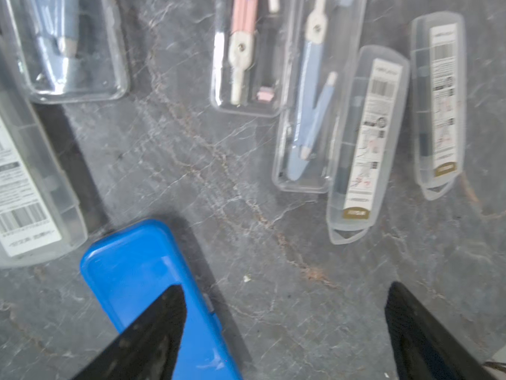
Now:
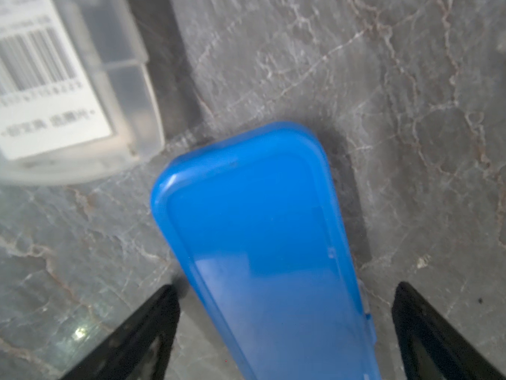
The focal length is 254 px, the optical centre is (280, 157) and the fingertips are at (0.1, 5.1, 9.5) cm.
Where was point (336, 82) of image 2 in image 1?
[177, 196]
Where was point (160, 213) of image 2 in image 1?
[85, 272]
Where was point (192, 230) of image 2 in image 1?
[103, 278]
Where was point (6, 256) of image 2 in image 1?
out of view
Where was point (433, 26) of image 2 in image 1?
[219, 168]
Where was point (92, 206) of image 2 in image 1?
[44, 274]
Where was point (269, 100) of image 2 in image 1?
[143, 208]
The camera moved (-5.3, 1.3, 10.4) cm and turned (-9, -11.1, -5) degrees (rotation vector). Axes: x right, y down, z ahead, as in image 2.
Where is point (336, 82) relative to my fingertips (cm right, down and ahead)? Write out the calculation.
Same point in image 1: (177, 196)
Lens distortion: small
Corrected for the turn = (177, 196) rotated by (9, 11.1, 5) degrees = (230, 148)
Disparity in x = 230 - 336 = -106 px
Pixels from centre = 230 - 280 = -50 px
Depth = (focal length · move right - pixels from centre · move ahead) / disparity = (254 · (-5.3) - (-50) · 10.4) / (-106) = (-1346.2 - (-520)) / (-106) = -826.2 / (-106) = 7.8 cm
Right of the camera = (x - centre x) · depth / focal length = (336 - 280) · 7.8 / 254 = 1.7 cm
Down from the camera = (y - centre y) · depth / focal length = (82 - 157) · 7.8 / 254 = -2.3 cm
Offset = (right, down, depth) - fingertips = (1.7, -2.3, 7.8) - (0.1, 5.1, 9.5) = (1.6, -7.4, -1.7) cm
If I closed now, would that point be between the fingertips? no
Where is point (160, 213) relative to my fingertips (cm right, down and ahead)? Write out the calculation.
Same point in image 1: (85, 272)
Lens distortion: small
Corrected for the turn = (85, 272) rotated by (9, 11.1, 5) degrees = (155, 204)
Disparity in y = 204 - 213 = -9 px, too small to triangulate
Depth ≈ 7.5 cm
Right of the camera ≈ -3.6 cm
Down from the camera ≈ 1.5 cm
Offset = (right, down, depth) - fingertips = (-3.6, 1.5, 7.5) - (0.1, 5.1, 9.5) = (-3.7, -3.6, -2.0) cm
If I closed now, would that point be between the fingertips? no
